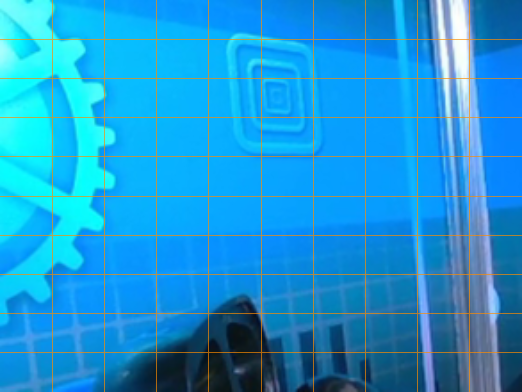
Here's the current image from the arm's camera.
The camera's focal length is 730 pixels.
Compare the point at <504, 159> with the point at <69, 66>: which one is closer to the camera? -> point at <69, 66>
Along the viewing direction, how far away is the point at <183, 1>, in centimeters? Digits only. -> 69.1
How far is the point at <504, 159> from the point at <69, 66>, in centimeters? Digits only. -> 51.7
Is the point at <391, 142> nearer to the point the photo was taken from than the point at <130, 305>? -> nope
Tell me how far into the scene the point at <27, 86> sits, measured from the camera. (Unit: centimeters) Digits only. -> 59.1
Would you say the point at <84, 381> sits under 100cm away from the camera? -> yep
